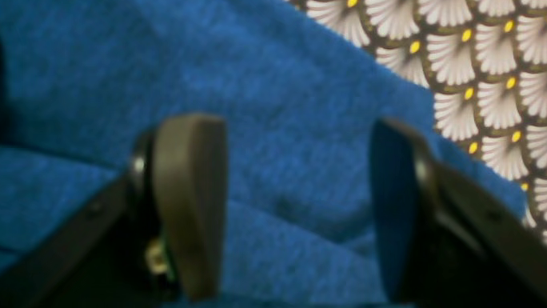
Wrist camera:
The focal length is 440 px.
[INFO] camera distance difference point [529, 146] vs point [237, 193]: 0.033 meters
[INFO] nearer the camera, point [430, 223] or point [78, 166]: point [430, 223]
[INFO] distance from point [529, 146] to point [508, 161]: 0.015 meters
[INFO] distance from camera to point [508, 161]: 0.225 meters
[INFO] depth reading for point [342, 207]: 0.201 meters
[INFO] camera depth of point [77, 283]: 0.068 meters
